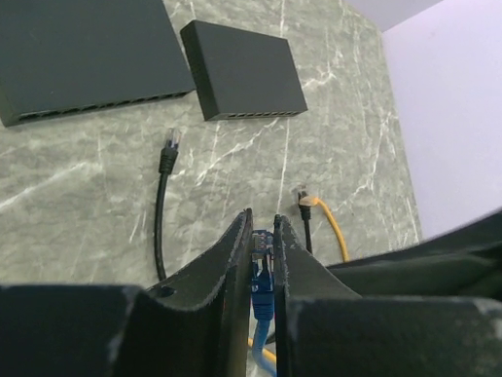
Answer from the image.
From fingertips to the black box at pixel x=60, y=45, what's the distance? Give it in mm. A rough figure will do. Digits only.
226
